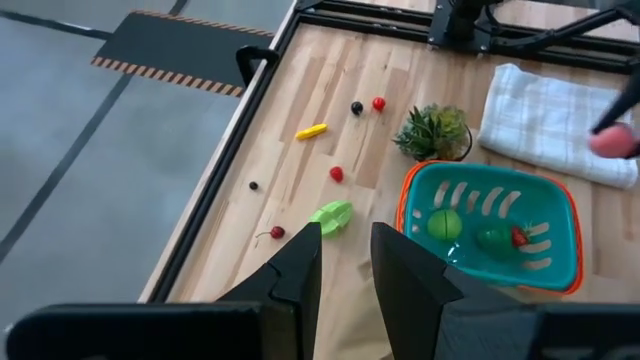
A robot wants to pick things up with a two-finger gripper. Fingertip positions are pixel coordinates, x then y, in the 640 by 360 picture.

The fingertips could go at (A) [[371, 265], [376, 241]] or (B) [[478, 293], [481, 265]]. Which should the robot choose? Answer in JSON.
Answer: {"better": "B", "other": "misses"}

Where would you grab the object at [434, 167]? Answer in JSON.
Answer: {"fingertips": [[474, 291], [479, 263]]}

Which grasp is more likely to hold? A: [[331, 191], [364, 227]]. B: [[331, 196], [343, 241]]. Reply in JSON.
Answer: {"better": "B", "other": "slips"}

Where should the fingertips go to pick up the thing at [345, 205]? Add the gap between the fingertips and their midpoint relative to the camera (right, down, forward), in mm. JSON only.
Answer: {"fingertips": [[316, 201], [354, 235]], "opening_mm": 89, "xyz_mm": [21, 59, 549]}

